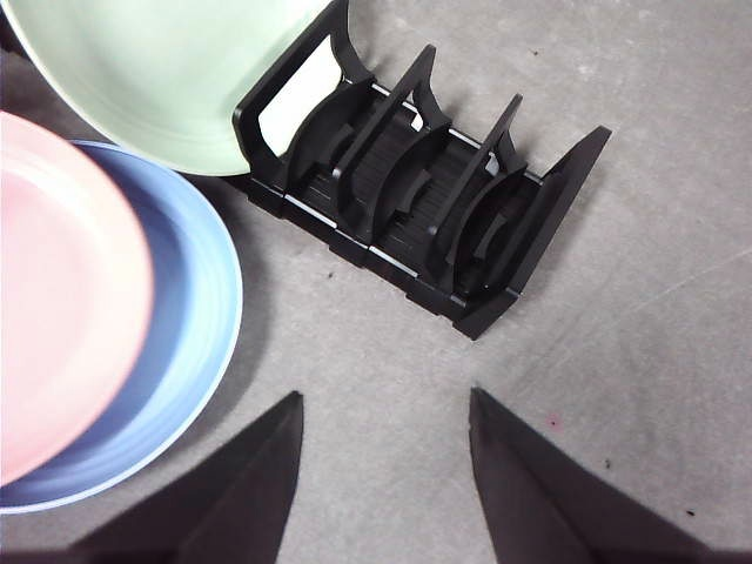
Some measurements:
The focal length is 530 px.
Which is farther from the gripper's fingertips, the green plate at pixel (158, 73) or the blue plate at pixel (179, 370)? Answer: green plate
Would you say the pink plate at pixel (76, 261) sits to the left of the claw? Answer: Yes.
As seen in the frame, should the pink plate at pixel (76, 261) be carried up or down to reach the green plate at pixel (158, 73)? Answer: up
